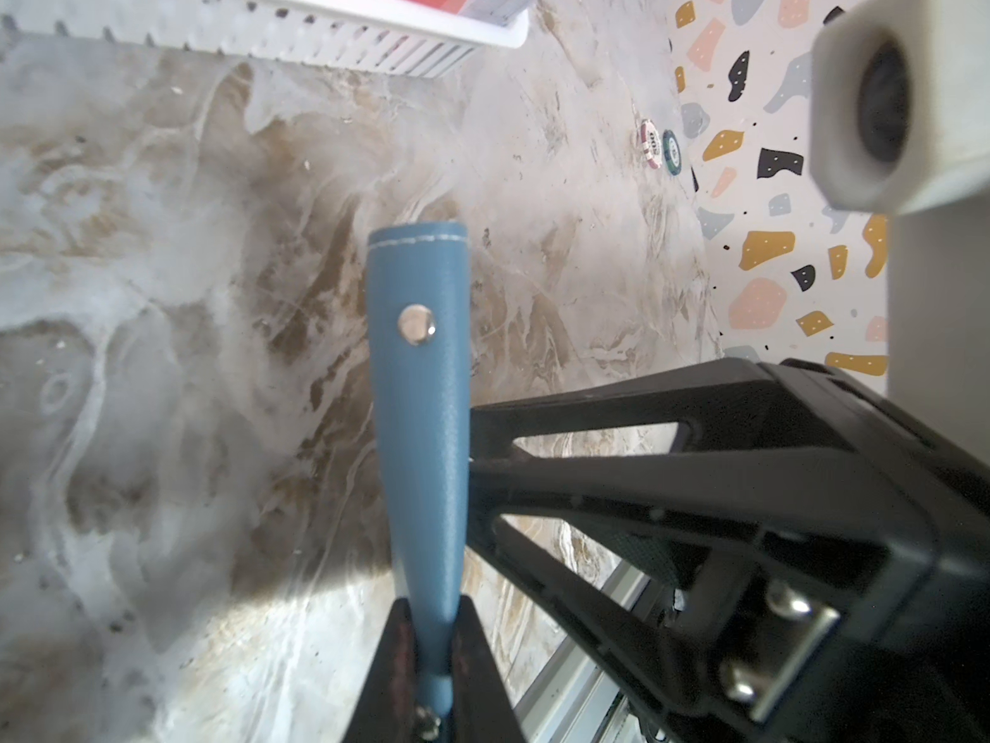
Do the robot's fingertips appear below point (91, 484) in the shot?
Yep
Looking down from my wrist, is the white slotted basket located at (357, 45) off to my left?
Yep
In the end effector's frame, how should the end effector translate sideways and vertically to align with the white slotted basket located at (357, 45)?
2.3 centimetres left / 11.9 centimetres up
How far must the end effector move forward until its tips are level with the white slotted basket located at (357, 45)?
11.6 centimetres
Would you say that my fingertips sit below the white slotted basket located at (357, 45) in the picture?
Yep
